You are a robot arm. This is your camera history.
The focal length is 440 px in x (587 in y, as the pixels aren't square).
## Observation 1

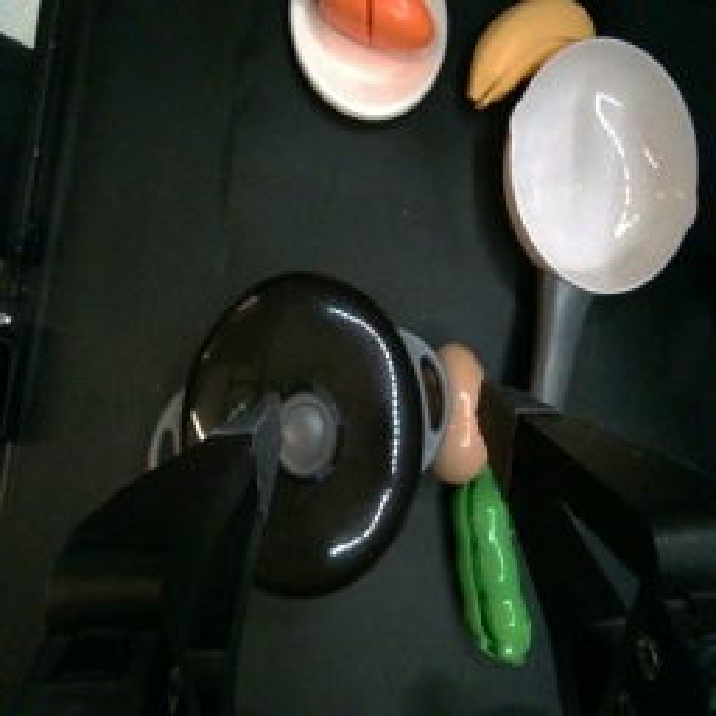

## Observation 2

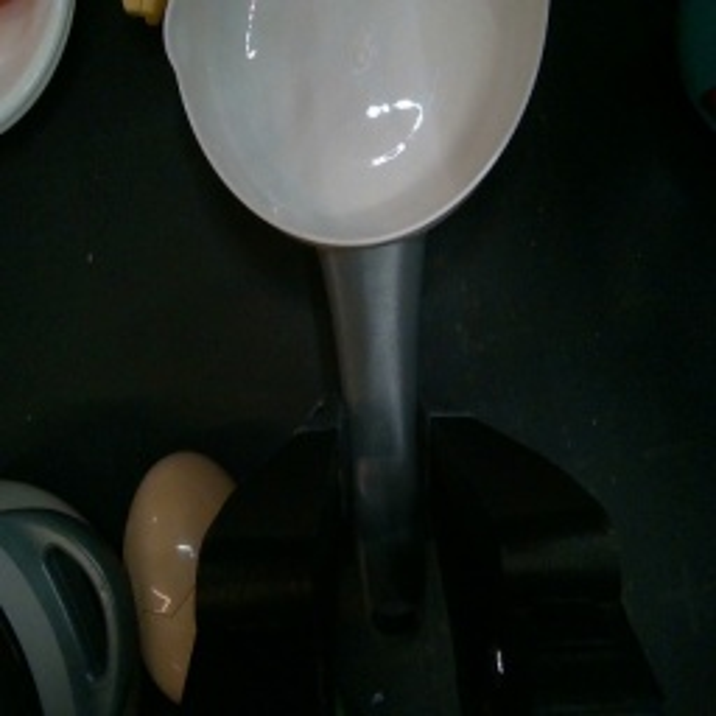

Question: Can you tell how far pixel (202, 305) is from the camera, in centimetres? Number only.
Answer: 15.8

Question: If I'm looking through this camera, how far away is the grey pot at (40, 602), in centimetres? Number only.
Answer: 10.8

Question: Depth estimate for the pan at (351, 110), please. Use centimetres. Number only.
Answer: 14.6

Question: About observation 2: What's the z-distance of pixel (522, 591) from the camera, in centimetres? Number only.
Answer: 7.0

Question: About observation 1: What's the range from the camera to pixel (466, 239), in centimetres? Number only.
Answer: 28.6

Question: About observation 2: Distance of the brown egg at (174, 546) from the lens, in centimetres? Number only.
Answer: 12.4

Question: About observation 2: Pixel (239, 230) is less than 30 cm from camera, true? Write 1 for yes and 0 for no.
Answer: 1

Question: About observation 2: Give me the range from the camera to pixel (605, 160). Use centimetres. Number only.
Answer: 15.4

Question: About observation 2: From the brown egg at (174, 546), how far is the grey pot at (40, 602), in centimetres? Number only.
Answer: 3.2

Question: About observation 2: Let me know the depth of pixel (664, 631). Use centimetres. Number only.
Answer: 14.0

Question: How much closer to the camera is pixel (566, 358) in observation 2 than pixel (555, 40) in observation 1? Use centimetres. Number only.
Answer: 12.5

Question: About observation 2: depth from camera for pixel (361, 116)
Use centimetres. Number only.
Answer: 14.6

